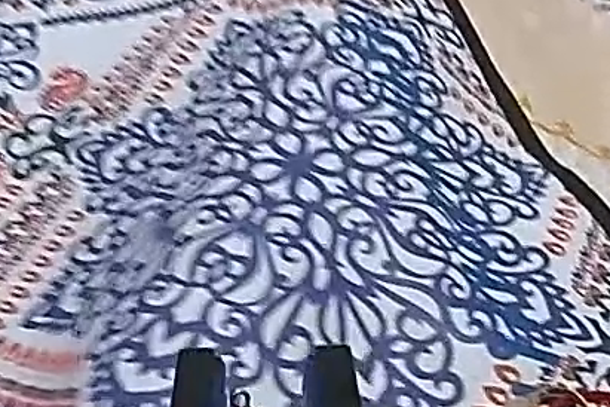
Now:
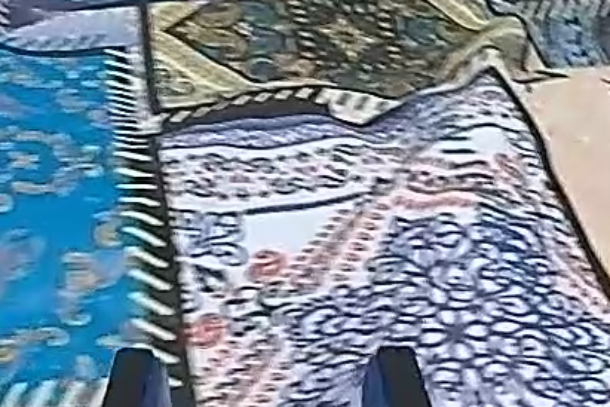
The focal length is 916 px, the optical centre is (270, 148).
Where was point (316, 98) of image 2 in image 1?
out of view
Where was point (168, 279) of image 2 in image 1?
out of view
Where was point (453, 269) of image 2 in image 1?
[300, 81]
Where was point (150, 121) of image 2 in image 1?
out of view
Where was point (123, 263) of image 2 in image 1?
out of view
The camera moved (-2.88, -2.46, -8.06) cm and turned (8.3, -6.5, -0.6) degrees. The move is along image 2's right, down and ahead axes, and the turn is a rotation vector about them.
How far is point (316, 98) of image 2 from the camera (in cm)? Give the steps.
In image 1: out of view, so can't triangulate
Depth ≈ 43.7 cm
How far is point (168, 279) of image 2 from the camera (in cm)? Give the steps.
In image 1: out of view, so can't triangulate
Depth ≈ 33.5 cm
